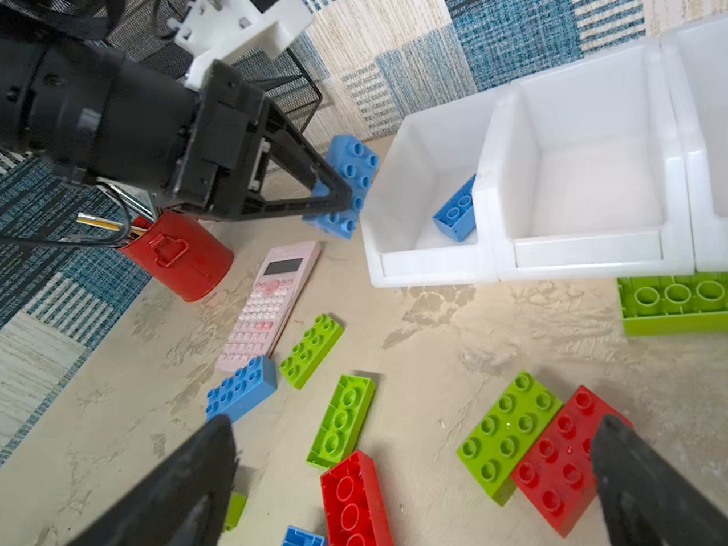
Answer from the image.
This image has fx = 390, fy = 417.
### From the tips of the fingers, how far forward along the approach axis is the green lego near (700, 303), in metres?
0.116 m

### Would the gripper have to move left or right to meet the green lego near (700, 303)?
right

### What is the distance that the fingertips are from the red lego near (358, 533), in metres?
0.181 m

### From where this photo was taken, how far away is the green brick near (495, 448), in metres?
0.223 m

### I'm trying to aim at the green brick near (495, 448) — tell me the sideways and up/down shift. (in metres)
0.049 m to the right / 0.122 m down

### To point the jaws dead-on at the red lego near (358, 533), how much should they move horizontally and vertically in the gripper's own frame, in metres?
0.031 m to the left / 0.166 m down

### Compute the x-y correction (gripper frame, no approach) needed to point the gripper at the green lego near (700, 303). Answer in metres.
0.168 m to the right / 0.051 m down

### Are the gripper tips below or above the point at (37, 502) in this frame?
above

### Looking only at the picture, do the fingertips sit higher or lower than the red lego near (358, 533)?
higher

